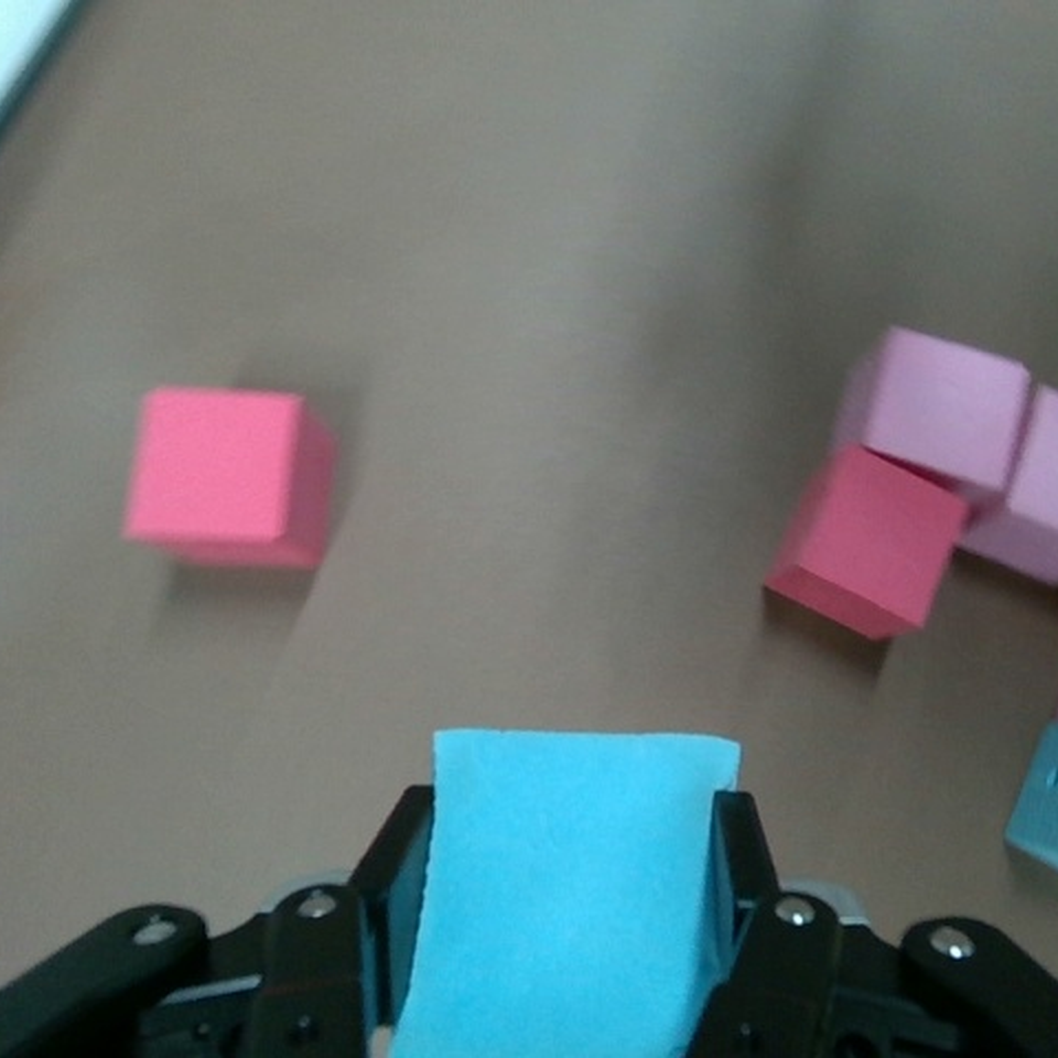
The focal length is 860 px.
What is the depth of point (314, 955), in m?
0.102
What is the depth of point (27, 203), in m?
0.414
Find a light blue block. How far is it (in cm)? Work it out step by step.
Location: (563, 880)
Edges: (425, 888), (711, 906)
Apparent span = √((711 − 425)² + (906 − 888)²) = 287 px
True span ≈ 4.7 cm
Distance from the camera = focal length × true span ÷ apparent span = 860 × 4.7 ÷ 287 = 14.1 cm
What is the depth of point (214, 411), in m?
0.342
